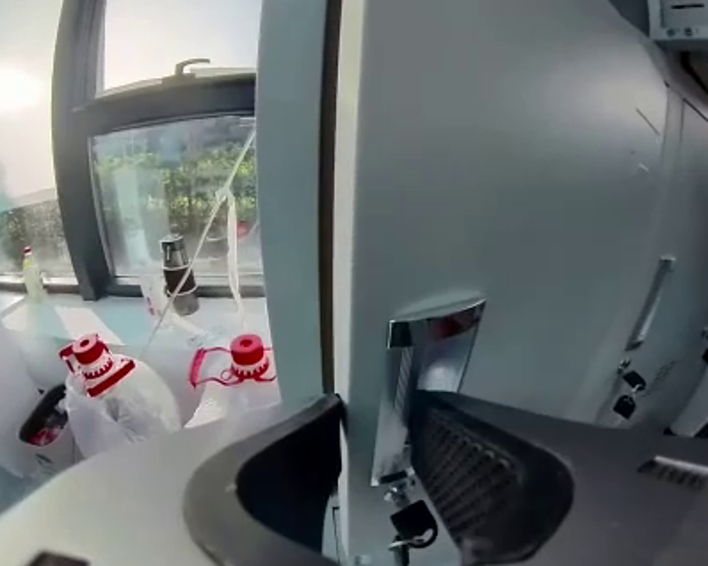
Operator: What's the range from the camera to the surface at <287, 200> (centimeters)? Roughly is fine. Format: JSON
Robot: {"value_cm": 13}
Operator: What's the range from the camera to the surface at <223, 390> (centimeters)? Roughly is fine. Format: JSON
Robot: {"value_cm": 48}
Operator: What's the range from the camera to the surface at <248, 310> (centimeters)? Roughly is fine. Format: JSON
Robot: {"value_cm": 87}
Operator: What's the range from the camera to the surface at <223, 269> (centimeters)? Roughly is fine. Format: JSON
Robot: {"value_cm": 102}
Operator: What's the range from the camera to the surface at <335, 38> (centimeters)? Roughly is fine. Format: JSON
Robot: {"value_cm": 10}
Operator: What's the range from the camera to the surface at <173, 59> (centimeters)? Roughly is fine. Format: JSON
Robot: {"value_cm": 61}
